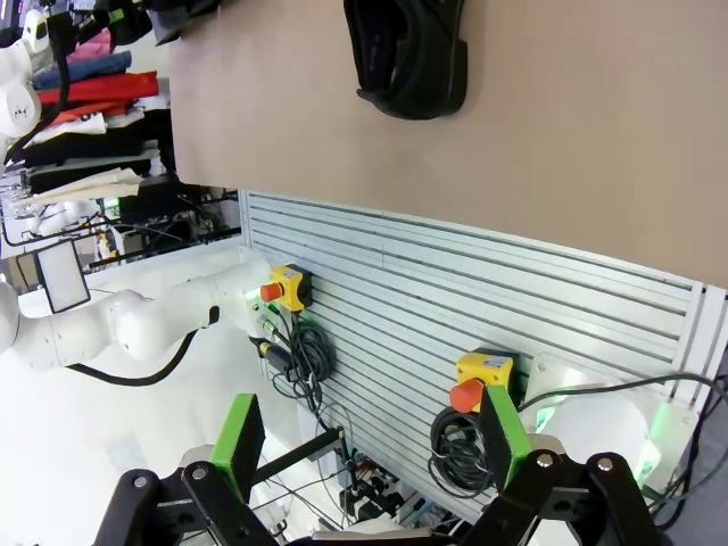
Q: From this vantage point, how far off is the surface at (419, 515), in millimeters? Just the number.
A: 821
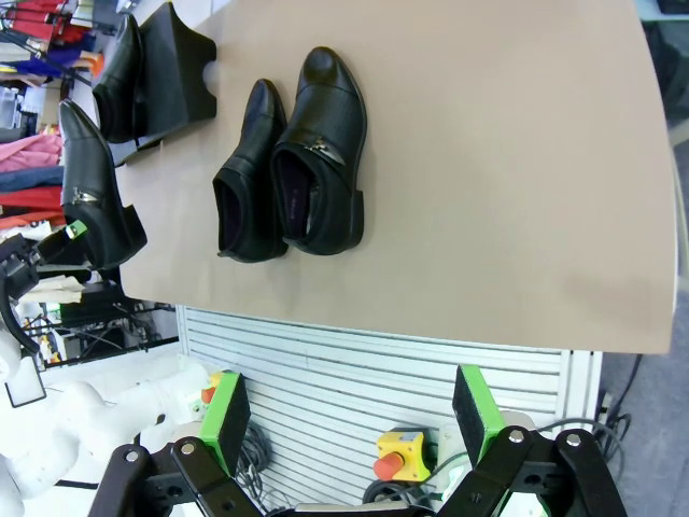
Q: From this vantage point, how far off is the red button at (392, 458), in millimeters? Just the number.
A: 559
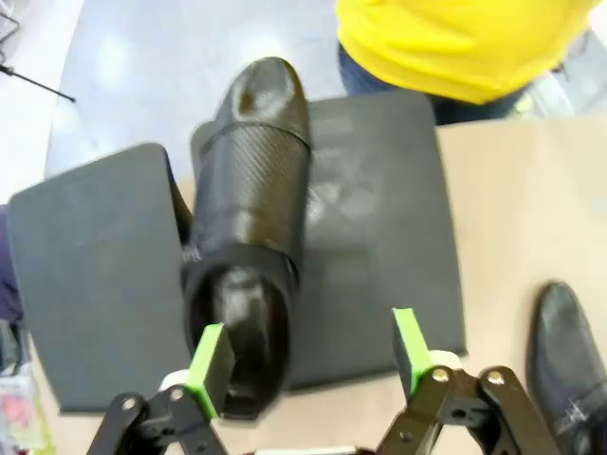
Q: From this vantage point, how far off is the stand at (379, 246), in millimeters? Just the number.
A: 280
